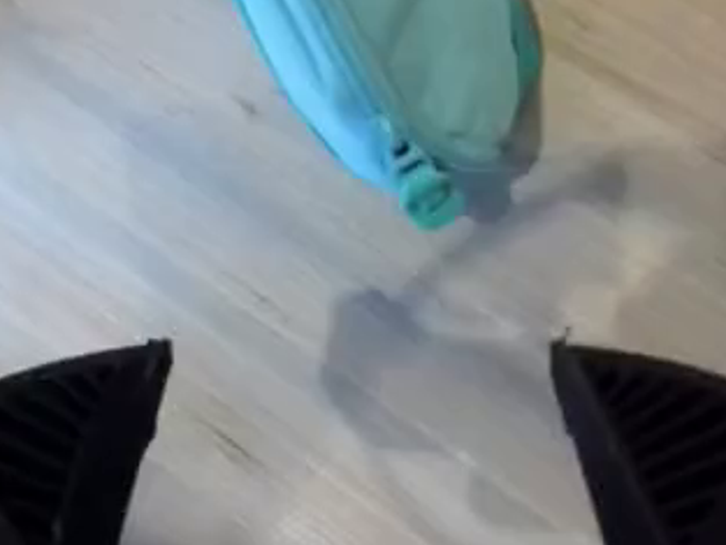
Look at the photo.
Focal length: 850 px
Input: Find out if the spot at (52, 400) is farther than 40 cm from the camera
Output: no
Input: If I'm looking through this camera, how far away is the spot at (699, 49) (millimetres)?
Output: ~286 mm
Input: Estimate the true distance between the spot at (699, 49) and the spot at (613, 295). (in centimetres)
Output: ~8.8 cm
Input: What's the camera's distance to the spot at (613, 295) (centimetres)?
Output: ~30.5 cm
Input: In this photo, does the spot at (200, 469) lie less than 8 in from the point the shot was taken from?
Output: no
